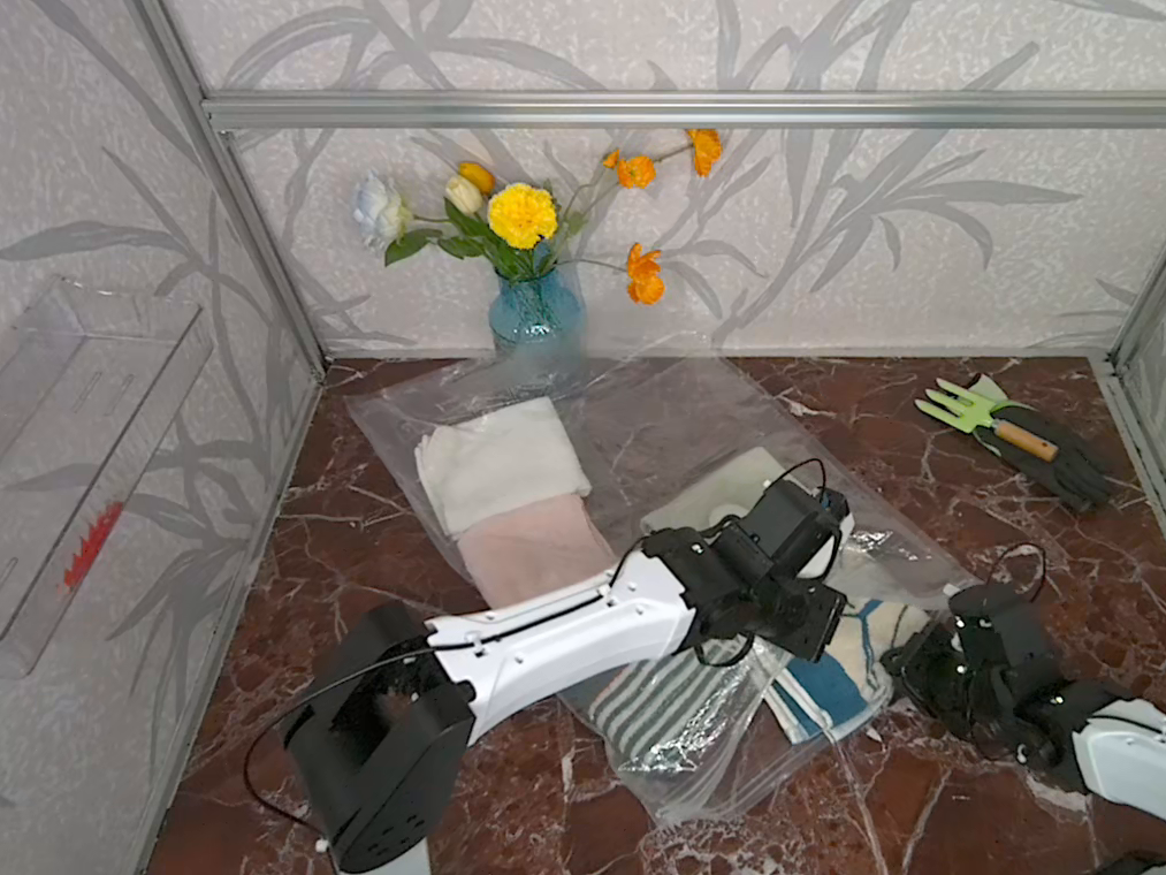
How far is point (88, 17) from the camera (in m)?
0.81
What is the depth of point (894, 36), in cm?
92.2
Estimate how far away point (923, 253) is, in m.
1.15
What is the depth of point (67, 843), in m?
0.79
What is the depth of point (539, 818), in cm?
83.4
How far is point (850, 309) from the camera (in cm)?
121.7
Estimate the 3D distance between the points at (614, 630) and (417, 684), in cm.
12.2
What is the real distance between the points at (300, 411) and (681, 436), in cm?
57.3
